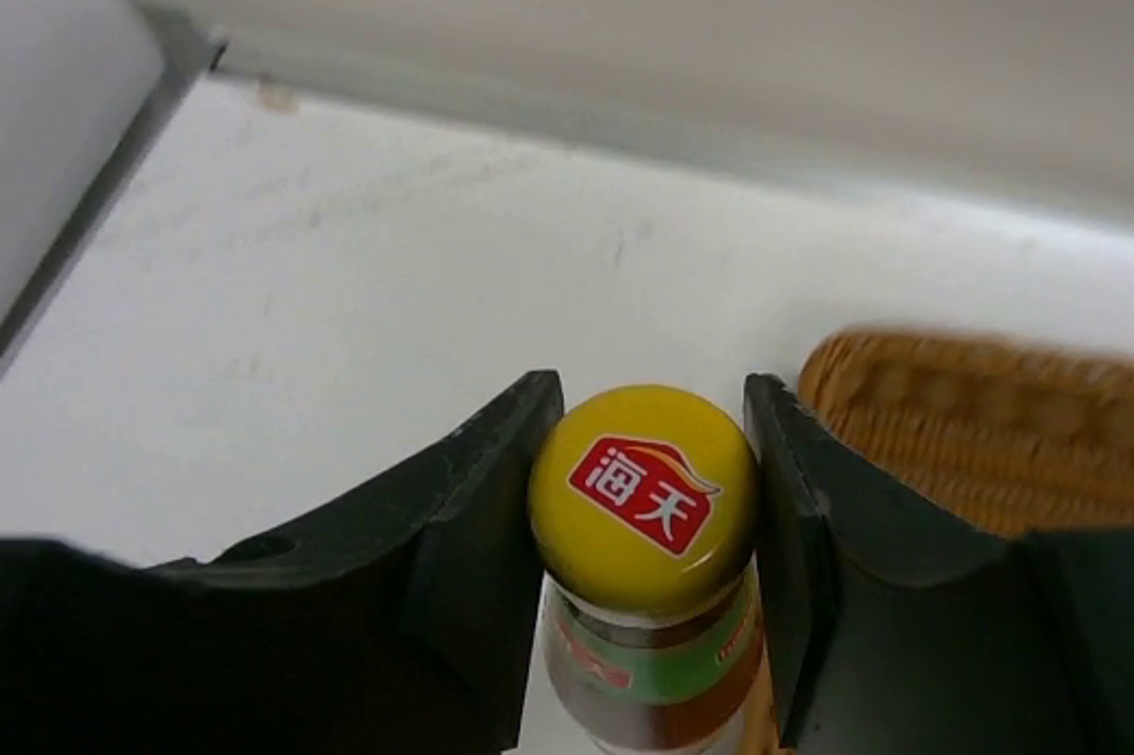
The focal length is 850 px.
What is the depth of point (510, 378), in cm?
43.8
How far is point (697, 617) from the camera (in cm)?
12.5
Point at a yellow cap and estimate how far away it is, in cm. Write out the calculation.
Pixel: (642, 482)
Edge pixels: (643, 387), (643, 615)
Size in pixels = 615 − 387 = 228 px
Actual size ≈ 3.1 cm
Distance from the camera = focal length × actual size / size in pixels = 850 × 3.1 / 228 = 11.6 cm
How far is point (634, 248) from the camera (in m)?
0.475
